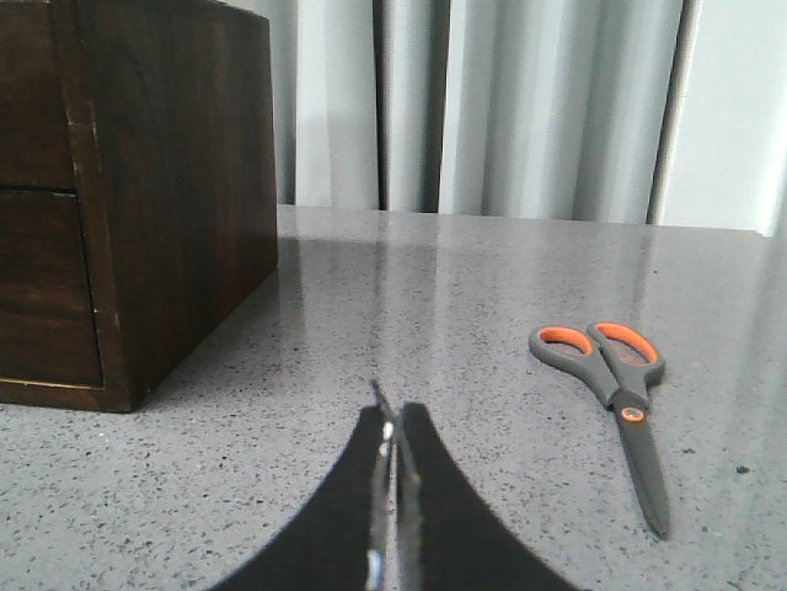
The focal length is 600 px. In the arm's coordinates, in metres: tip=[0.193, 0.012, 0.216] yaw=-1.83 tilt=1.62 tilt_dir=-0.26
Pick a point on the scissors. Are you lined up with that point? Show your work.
Scissors: at (619, 400)
Where the gripper would land if lowered straight down: below the image
Offset right in the image ~ 0.117 m
Offset up in the image ~ 0.186 m
Image right, in the arm's axes = (cos(yaw), sin(yaw)) = (cos(-1.83), sin(-1.83)) = (-0.256, -0.967)
Image up, in the arm's axes = (-sin(yaw), cos(yaw)) = (0.967, -0.256)
Move = offset right * image right + offset up * image up = 0.117 * (-0.256, -0.967) + 0.186 * (0.967, -0.256) = (0.150, -0.161) m
Goal = tip + move = (0.193, 0.012) + (0.150, -0.161) = (0.343, -0.149) m
Distance to move = sqrt(0.150**2 + (-0.161)**2) = 0.220 m
Lined up (within 0.02 m)? 0.220 >= 0.02, so no
